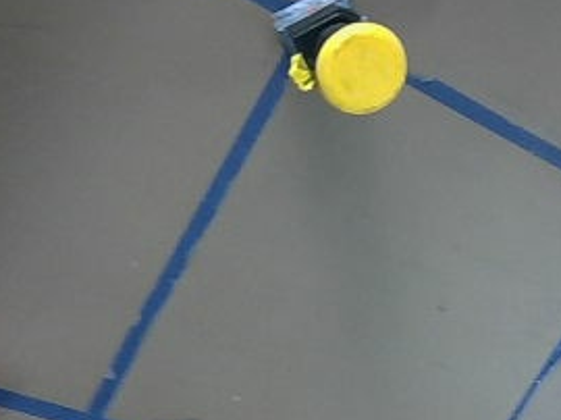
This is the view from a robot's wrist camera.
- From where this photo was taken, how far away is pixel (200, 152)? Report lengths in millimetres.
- Roughly 477 millimetres.
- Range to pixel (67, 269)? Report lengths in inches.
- Estimated at 19.2 inches.
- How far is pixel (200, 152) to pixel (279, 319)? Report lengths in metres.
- approx 0.106 metres
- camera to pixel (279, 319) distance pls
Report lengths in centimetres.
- That's 52.6 centimetres.
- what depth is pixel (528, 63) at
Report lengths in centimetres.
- 49.5 centimetres or so.
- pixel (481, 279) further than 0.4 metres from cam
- yes
